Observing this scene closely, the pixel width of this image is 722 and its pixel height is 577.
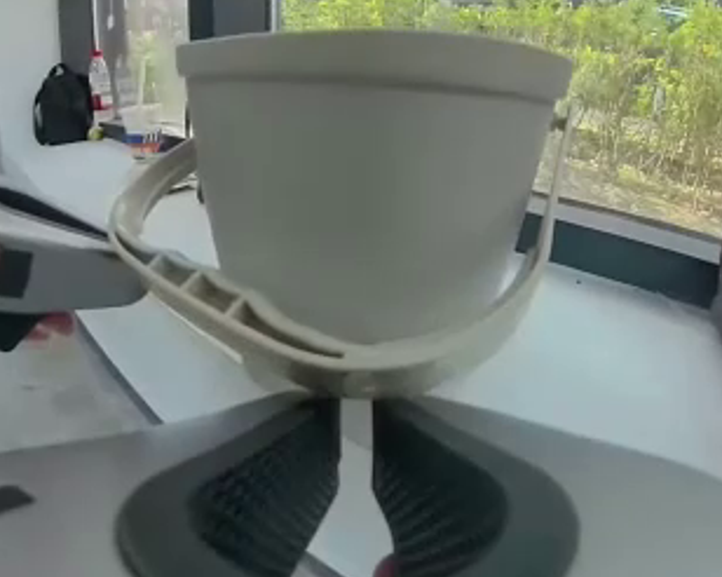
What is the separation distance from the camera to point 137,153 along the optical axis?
62.8cm

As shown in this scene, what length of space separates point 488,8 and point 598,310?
37.9 cm

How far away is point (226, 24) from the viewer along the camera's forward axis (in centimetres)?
41.8

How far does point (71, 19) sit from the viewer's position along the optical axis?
0.752m

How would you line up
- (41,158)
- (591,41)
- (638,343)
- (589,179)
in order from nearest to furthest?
1. (638,343)
2. (591,41)
3. (589,179)
4. (41,158)

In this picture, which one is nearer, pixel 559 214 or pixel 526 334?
pixel 526 334

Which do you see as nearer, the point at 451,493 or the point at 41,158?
the point at 451,493

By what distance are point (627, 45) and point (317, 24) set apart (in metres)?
0.448

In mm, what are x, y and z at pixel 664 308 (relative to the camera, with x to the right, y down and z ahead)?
(296, 31, 288)

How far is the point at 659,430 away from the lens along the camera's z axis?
19.6cm

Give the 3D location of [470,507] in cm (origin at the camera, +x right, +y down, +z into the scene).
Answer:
(2.3, 4.9, 7.2)

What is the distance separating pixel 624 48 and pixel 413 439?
0.465 meters

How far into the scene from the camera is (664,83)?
284 millimetres

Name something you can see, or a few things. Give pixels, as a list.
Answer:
- tub (366, 184)
- handle (322, 338)

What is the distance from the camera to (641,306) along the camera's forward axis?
29.5 cm

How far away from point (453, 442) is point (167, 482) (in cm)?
6.1

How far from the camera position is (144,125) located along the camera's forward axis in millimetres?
615

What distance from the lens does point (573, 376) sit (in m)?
0.245
